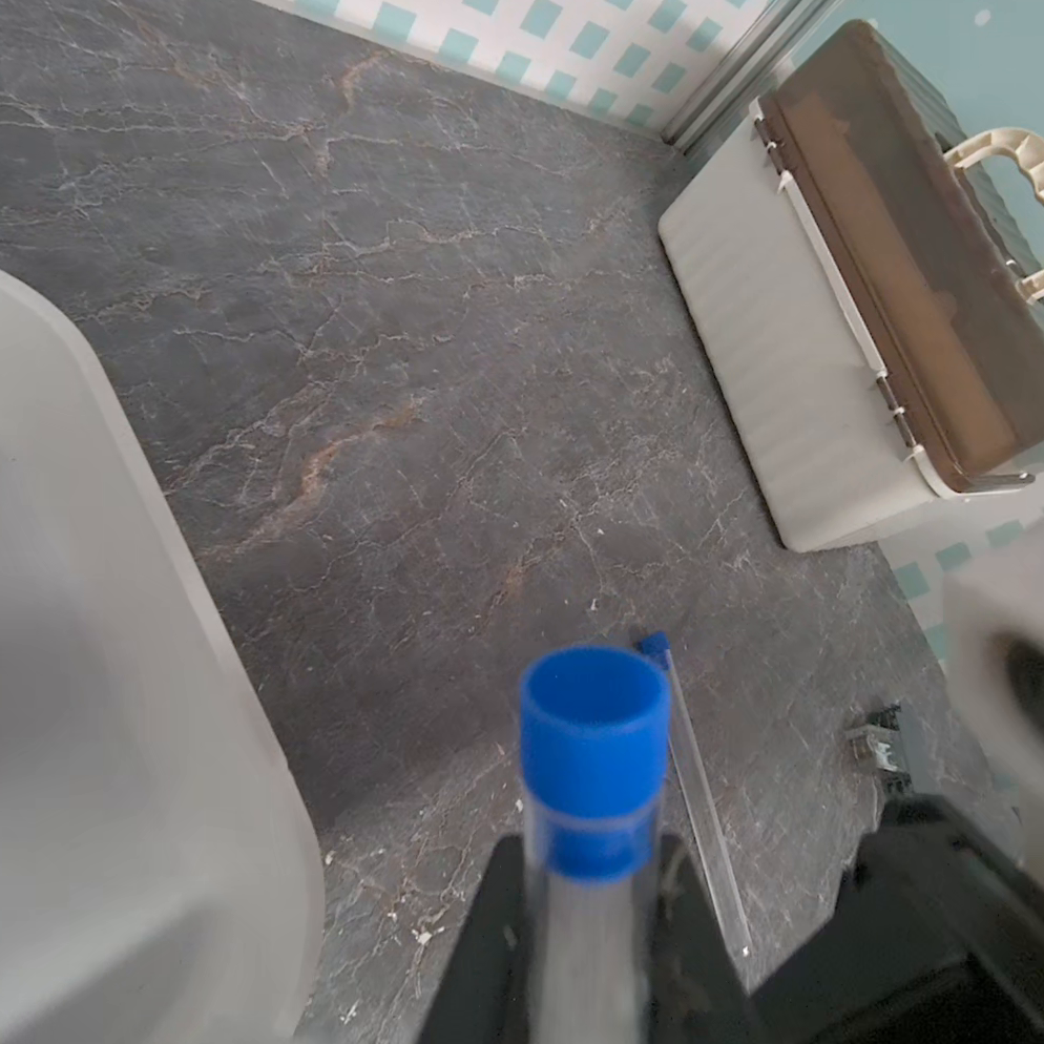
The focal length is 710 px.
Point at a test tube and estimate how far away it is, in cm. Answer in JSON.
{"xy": [598, 692], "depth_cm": 6.9}
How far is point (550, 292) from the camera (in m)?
0.498
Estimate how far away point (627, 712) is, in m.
0.067
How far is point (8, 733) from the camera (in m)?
0.219
